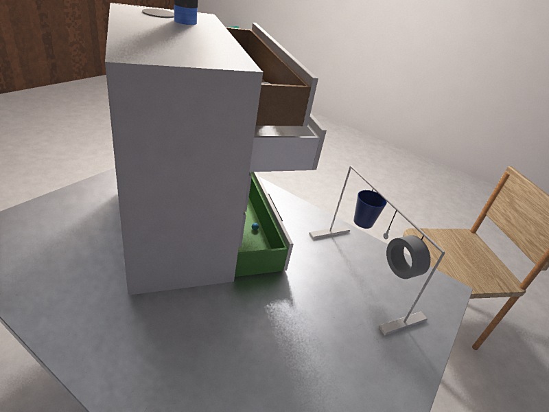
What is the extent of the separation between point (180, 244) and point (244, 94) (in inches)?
16.56

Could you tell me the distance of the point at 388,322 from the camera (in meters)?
1.081

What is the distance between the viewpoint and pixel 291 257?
1.250 metres

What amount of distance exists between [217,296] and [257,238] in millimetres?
277

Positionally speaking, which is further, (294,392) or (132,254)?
(132,254)

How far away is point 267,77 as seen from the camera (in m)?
1.069

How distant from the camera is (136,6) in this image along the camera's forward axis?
1.076 meters

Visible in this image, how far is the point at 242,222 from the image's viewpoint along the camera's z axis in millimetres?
1010

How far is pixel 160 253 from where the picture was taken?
3.199 ft

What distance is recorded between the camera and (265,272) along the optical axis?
3.823 ft

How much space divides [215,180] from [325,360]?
530mm

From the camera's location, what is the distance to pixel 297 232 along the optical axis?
1.361m

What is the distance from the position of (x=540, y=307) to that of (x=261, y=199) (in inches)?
78.86

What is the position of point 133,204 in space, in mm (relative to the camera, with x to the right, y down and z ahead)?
(-320, -4, 862)

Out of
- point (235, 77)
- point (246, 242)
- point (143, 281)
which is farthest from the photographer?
point (246, 242)

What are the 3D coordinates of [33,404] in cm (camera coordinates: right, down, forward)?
(-89.7, 74.1, 141.6)

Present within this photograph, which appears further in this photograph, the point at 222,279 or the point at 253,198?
the point at 253,198
